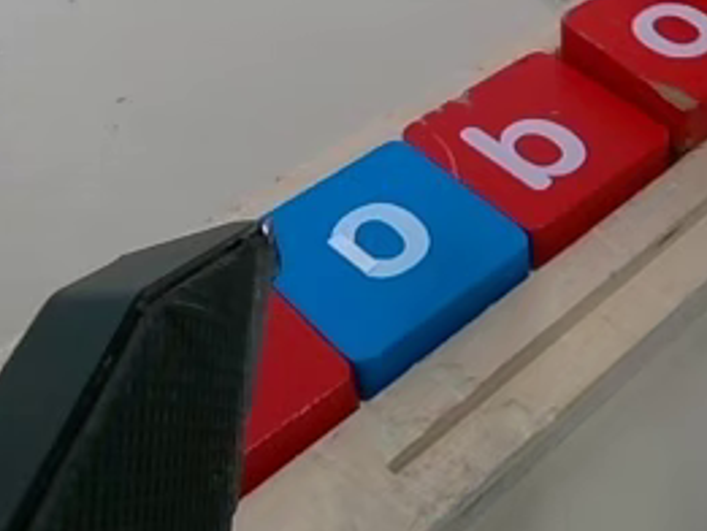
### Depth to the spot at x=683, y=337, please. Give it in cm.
about 14.2 centimetres

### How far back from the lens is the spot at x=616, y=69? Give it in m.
about 0.162 metres

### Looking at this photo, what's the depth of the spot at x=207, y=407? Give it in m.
about 0.089 metres

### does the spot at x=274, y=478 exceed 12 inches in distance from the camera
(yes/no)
no

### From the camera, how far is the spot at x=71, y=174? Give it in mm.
about 178 millimetres

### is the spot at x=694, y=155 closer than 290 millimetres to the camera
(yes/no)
yes

